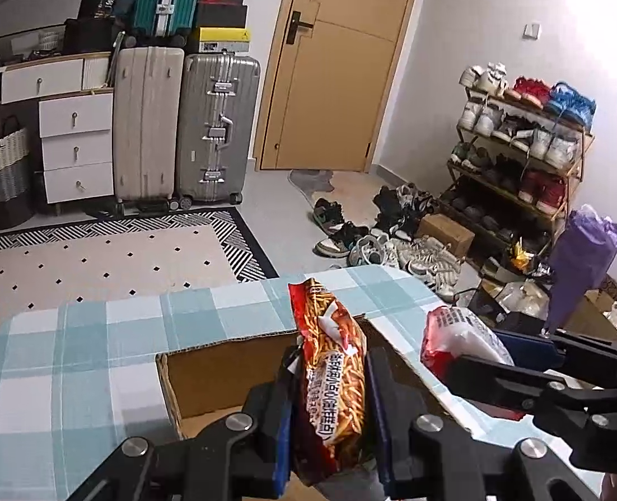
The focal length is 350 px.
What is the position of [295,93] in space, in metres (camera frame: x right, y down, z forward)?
(-0.108, -1.116, 2.274)

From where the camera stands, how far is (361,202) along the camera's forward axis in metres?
2.27

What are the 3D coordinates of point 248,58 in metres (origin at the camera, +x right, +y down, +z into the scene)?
(-0.327, -1.005, 1.593)

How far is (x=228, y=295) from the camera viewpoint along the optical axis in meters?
0.55

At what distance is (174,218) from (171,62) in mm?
816

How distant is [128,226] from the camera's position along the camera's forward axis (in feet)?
5.30

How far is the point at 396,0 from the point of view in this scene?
2114 mm

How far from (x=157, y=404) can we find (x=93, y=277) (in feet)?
3.83

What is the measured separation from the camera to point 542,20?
55.64 inches

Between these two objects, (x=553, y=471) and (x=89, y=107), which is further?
(x=89, y=107)

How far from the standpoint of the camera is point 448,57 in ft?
6.91

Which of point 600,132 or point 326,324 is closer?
point 326,324

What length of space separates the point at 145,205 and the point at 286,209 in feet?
2.70

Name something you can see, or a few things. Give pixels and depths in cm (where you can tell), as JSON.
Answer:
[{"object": "wooden door", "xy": [344, 46], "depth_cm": 220.4}, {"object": "shoe rack", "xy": [518, 152]}, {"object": "open cardboard box", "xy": [227, 382], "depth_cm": 32.6}, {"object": "table", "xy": [64, 365], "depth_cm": 35.0}, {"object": "patterned rug", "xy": [64, 264], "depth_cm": 127.3}]

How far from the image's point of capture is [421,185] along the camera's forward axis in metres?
2.49

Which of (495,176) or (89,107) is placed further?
(495,176)

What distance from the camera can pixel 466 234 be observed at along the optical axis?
173.6 centimetres

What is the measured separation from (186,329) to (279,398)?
1.359 ft
